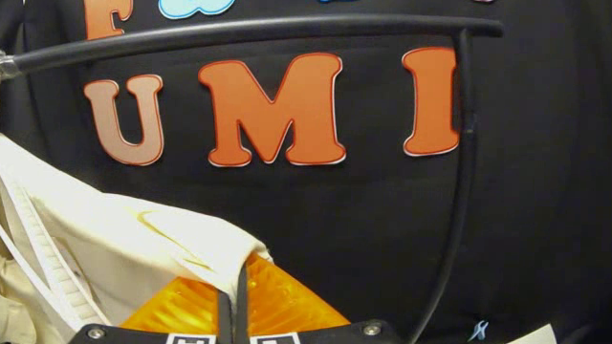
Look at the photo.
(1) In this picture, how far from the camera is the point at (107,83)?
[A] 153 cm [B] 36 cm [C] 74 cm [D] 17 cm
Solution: [C] 74 cm
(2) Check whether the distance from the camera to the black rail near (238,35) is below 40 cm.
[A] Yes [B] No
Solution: [A] Yes
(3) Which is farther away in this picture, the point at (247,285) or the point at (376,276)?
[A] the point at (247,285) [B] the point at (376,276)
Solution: [B] the point at (376,276)
